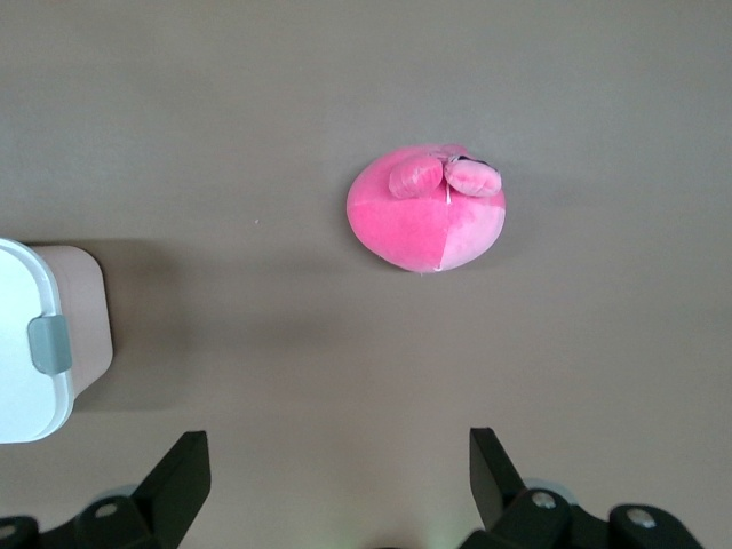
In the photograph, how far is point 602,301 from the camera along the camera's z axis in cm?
61.9

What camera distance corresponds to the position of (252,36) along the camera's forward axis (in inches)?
22.15

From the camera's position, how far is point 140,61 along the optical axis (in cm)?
57.0

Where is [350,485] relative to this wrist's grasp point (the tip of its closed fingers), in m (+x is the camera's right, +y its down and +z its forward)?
(-0.017, 0.263, 0.515)

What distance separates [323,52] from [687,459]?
78.7 centimetres

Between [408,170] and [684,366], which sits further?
[684,366]

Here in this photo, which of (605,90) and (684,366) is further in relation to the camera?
(684,366)

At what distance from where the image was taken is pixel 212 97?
57.7 centimetres

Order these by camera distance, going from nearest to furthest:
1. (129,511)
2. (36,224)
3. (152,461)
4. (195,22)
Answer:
(129,511) → (195,22) → (36,224) → (152,461)

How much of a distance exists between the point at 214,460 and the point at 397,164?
1.736ft

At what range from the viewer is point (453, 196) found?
1.462ft

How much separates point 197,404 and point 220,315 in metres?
0.145

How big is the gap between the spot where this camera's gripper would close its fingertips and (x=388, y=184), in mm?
340

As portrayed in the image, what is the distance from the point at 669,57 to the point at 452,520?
2.363ft

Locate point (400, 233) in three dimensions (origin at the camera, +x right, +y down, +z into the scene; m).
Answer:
(0.035, -0.046, 0.480)

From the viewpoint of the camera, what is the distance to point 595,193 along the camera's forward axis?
59.2cm

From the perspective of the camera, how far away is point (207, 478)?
0.511ft

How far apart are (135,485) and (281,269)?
42.1 cm

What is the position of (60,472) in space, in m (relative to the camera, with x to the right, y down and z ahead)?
(-0.482, 0.307, 0.685)

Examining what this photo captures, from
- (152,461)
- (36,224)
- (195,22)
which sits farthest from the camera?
(152,461)

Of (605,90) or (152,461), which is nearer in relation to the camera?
(605,90)

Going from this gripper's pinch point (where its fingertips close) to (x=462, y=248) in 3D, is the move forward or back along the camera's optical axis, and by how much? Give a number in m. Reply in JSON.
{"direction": "forward", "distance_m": 0.319}

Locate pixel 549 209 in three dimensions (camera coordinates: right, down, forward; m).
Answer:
(0.245, -0.090, 0.597)

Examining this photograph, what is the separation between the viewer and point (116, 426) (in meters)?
0.668

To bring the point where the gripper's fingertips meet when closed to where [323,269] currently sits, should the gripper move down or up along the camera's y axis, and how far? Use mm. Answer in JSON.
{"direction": "up", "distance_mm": 69}

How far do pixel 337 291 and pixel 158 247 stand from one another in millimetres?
258

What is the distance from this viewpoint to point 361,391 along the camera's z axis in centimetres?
65.0
